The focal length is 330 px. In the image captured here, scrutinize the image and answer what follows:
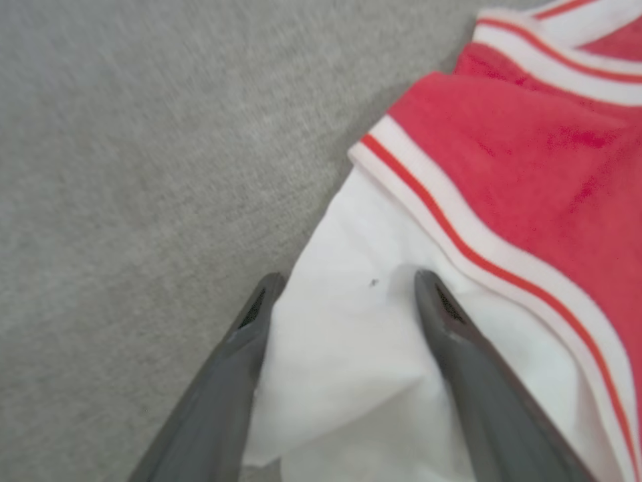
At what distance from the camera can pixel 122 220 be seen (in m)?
0.113

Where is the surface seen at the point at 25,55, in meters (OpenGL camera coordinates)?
(-0.112, 0.070, -0.127)

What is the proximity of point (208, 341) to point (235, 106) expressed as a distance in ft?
0.260

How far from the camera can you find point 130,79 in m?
0.122

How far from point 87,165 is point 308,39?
0.089 meters

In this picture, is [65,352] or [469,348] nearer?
[469,348]

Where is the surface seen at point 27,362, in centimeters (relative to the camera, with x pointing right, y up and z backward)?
(-9.1, -3.8, -10.8)

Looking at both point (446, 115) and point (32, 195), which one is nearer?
point (446, 115)

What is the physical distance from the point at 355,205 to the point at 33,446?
0.122 m

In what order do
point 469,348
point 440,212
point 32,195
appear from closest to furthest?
point 469,348 < point 440,212 < point 32,195

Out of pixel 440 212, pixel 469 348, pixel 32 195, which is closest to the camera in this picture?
pixel 469 348

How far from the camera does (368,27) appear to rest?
0.398 ft

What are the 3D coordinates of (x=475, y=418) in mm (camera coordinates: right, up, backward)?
(31, -36, -64)

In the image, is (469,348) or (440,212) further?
(440,212)

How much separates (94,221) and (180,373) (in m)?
0.057

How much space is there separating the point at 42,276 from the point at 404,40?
149 mm

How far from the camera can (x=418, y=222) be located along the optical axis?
0.313 ft

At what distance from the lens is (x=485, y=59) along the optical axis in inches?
4.24

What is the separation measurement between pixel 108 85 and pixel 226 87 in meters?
0.043

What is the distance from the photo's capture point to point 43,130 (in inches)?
4.73

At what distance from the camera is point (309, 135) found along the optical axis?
115 mm

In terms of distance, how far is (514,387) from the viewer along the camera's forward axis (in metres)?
0.061

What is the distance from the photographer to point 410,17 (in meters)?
0.121
